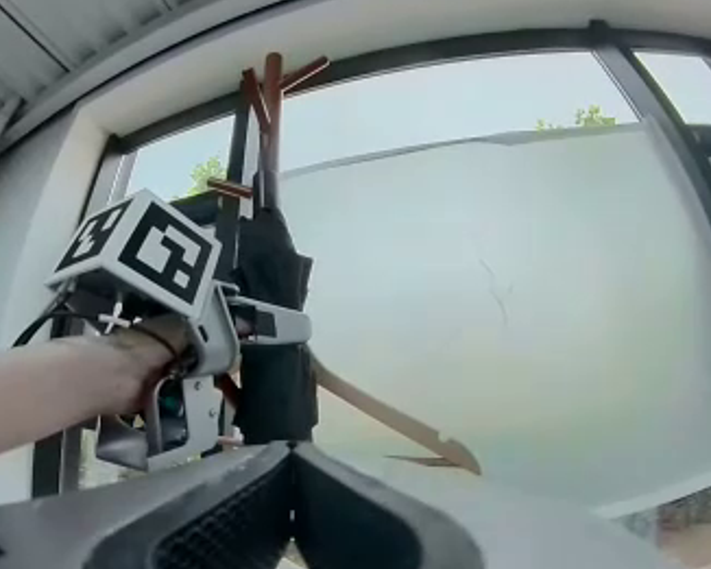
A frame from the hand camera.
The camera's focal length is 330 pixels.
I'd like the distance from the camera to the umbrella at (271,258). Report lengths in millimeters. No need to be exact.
321
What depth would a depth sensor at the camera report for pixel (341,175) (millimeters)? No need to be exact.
1193
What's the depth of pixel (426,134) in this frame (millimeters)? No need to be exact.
1212
